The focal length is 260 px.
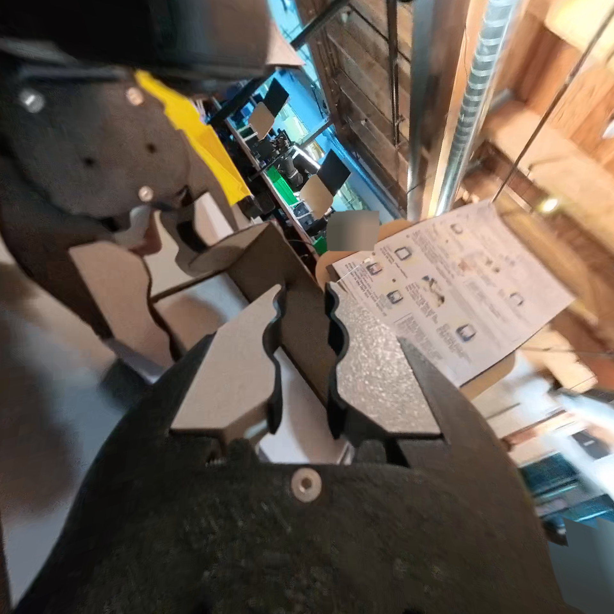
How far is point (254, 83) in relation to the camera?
53.74 inches

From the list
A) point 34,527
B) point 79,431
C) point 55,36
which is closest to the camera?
point 55,36

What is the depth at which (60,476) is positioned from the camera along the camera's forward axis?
0.14 m

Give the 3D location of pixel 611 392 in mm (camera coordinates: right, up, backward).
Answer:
(4356, -1223, -3684)

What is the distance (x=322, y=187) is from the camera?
213.5cm

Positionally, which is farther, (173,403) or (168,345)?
(168,345)

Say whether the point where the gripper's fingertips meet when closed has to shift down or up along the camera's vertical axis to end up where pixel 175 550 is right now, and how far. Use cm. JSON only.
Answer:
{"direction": "down", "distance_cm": 5.4}

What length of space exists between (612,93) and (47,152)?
150.19 inches

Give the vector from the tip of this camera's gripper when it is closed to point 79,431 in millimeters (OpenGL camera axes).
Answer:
(-137, -89, -2)

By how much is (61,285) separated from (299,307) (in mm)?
106

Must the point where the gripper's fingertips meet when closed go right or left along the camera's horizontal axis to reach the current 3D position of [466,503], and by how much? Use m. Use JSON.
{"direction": "right", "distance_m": 0.031}

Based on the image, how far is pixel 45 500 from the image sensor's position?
128mm

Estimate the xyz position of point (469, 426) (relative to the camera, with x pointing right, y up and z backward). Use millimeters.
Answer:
(41, -30, -64)

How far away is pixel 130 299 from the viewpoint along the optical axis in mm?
122

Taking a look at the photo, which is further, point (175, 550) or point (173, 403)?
point (173, 403)

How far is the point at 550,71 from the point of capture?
2482mm

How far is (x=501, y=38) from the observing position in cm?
188.0

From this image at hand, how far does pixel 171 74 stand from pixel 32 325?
188 mm

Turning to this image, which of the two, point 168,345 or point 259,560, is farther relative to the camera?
point 168,345

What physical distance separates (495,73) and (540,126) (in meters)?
0.61

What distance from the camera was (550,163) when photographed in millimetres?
2771

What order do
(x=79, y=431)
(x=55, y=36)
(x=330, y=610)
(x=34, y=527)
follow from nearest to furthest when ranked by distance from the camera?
(x=330, y=610) → (x=55, y=36) → (x=34, y=527) → (x=79, y=431)

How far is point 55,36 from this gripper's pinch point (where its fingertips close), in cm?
12.1

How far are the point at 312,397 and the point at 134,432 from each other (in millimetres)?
130

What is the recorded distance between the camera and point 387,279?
1.517ft

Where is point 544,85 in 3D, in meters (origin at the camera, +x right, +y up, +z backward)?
(2.395, 2.234, -2.595)
